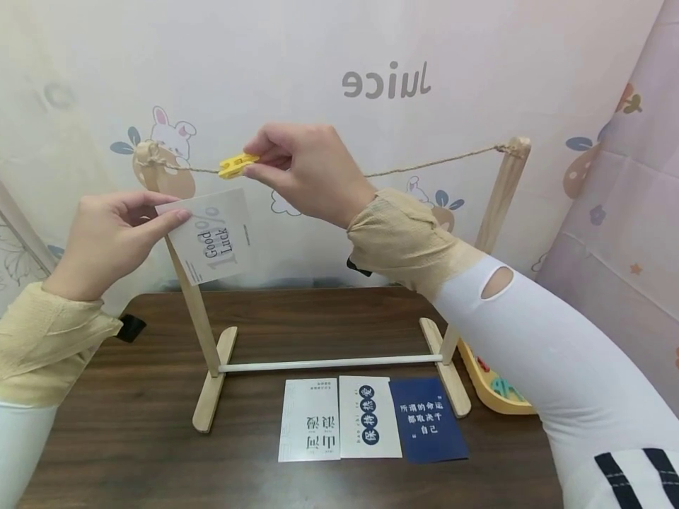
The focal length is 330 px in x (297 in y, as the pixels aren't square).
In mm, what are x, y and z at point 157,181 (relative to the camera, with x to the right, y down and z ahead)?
(-197, -88, 357)

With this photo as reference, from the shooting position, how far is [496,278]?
0.258 metres

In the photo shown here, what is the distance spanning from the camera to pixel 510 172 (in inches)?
14.54

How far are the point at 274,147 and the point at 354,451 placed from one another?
1.614ft

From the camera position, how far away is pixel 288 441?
1.684ft

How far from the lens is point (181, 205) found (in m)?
0.349

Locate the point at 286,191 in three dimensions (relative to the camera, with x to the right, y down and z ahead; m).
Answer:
(-0.046, -0.061, 0.288)

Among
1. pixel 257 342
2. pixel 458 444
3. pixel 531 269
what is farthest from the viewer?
pixel 531 269

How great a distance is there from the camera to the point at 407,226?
0.854 feet

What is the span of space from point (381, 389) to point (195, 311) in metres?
0.349

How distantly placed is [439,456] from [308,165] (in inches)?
20.04

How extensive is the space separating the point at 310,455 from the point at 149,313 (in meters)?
0.514

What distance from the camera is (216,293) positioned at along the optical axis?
32.05 inches

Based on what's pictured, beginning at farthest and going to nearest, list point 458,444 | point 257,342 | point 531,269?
point 531,269, point 257,342, point 458,444

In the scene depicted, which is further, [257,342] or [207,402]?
[257,342]

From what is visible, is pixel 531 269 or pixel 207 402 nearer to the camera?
pixel 207 402

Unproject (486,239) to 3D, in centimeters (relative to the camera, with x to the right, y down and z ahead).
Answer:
(19.1, -2.2, 43.2)

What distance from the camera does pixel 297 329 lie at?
709mm

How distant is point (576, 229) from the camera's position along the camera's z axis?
67.1 centimetres

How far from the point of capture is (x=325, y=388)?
1.928 ft

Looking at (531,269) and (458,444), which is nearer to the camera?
(458,444)

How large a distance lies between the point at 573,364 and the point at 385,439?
14.99 inches

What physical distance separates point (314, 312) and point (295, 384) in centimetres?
19.8
